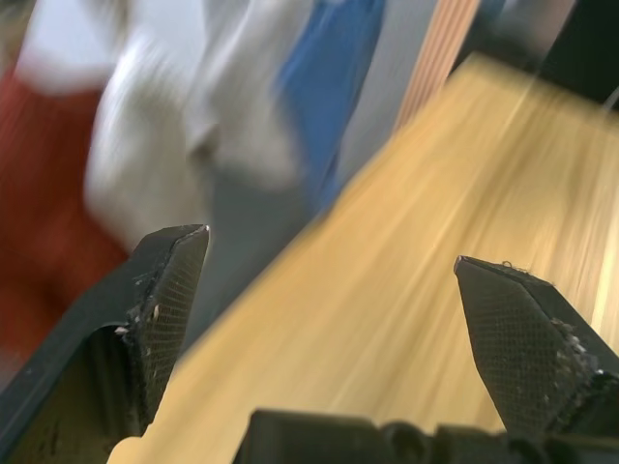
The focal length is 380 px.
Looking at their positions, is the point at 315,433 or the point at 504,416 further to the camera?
the point at 504,416

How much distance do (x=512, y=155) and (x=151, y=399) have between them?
0.49 m

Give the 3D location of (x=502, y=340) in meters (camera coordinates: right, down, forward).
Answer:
(0.042, 0.024, 0.081)

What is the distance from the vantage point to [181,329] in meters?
0.08

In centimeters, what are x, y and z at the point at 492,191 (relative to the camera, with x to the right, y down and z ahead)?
(20.4, -4.2, 42.0)

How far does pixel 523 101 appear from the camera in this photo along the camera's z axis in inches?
21.02

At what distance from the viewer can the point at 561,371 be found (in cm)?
6.5

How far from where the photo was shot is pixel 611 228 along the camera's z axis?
38.9 cm

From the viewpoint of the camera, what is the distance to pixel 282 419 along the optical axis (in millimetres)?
51

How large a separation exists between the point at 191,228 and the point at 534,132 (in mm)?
521

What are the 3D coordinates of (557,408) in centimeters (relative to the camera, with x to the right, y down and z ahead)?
(4.4, 3.1, 6.6)

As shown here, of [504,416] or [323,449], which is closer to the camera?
[323,449]

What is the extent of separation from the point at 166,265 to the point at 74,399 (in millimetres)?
25

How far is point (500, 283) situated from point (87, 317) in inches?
3.24

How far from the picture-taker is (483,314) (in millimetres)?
91

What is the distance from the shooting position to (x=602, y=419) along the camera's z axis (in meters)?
0.06

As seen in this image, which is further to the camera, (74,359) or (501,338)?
(501,338)

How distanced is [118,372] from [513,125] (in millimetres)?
552

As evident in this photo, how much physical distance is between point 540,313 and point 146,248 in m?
0.08

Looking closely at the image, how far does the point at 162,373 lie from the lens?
0.07 meters

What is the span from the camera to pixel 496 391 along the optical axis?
0.272 feet
